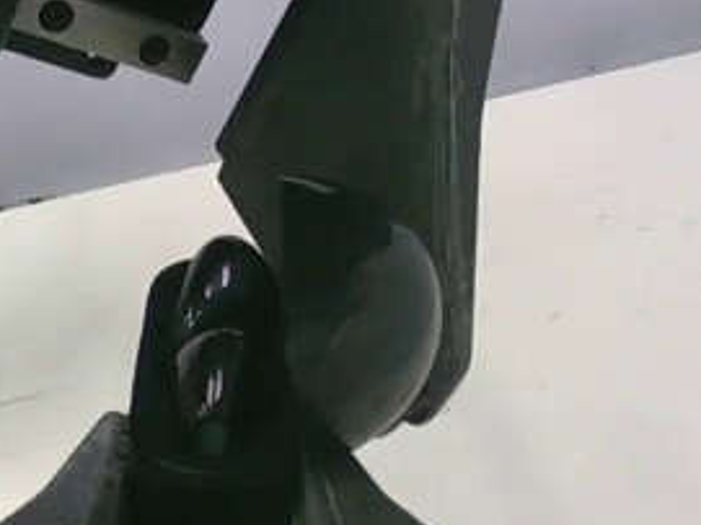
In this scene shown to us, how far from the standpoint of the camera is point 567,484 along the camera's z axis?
451mm

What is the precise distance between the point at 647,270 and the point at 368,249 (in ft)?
1.53

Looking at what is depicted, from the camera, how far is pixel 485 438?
0.48 m

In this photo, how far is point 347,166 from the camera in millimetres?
150

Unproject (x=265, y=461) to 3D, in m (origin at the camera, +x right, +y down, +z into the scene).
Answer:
(-0.010, 0.023, 0.114)

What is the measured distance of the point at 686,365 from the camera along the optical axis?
0.51m

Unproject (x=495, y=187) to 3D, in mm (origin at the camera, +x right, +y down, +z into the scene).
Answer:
(89, -46, 652)

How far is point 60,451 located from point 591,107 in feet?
1.44

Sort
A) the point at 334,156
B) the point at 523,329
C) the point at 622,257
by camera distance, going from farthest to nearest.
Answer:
the point at 622,257
the point at 523,329
the point at 334,156

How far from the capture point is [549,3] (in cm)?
81.6

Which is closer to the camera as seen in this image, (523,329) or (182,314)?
(182,314)

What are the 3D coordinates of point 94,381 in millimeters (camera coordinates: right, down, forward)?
(-138, 64, 530)

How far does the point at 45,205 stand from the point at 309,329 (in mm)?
606

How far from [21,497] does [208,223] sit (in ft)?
0.79

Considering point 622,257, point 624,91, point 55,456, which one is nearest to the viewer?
point 55,456

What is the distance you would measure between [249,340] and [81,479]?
0.089ft

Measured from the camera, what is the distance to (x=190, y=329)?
126 millimetres

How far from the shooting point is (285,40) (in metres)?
0.17

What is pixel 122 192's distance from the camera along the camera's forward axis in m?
0.69

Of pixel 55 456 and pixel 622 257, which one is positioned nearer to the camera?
pixel 55 456

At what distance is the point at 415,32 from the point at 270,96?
0.03 meters

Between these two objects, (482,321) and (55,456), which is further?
(482,321)

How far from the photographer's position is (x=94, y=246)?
63.8 cm
